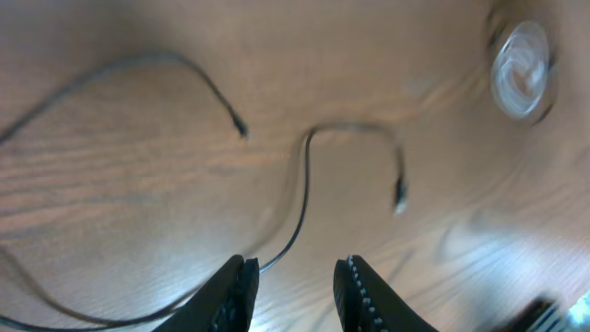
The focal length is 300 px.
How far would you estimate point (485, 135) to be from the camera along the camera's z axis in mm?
531

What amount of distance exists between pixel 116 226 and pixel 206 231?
0.273 feet

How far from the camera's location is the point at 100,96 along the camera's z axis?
285 mm

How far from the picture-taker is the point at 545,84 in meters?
0.64

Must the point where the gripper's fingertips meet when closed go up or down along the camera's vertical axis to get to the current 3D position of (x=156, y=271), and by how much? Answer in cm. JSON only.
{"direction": "down", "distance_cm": 6.9}

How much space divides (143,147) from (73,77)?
0.289 feet

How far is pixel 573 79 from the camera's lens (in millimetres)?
695

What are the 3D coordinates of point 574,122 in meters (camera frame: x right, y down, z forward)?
(0.632, -0.100, 0.675)

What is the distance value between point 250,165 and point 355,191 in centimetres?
14.6

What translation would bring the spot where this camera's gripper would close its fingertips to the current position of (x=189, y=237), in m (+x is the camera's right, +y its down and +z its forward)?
(-0.109, 0.039, 0.210)

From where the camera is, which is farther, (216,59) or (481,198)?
(481,198)

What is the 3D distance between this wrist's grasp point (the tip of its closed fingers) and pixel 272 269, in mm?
258

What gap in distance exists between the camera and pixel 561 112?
0.66 meters

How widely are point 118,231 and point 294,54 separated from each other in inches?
11.08

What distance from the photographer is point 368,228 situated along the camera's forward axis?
40.0 centimetres

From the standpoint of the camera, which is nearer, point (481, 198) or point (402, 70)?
point (402, 70)

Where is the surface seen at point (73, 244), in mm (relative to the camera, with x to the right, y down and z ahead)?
(-199, 70, 264)

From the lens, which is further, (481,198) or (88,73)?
(481,198)

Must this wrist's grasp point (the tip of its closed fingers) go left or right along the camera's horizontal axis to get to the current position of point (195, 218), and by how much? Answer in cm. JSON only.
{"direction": "left", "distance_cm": 10.4}

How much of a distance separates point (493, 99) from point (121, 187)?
2.019ft

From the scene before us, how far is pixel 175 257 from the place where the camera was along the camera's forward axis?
29.7 centimetres

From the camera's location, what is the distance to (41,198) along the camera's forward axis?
0.846 feet

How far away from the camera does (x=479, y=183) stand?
1.671 ft

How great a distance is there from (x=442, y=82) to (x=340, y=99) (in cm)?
21.3

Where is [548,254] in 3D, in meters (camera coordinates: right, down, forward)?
(0.484, 0.170, 0.572)

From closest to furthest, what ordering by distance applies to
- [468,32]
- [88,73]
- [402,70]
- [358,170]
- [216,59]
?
[88,73] < [216,59] < [358,170] < [402,70] < [468,32]

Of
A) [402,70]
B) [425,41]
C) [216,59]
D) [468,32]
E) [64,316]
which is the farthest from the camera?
[468,32]
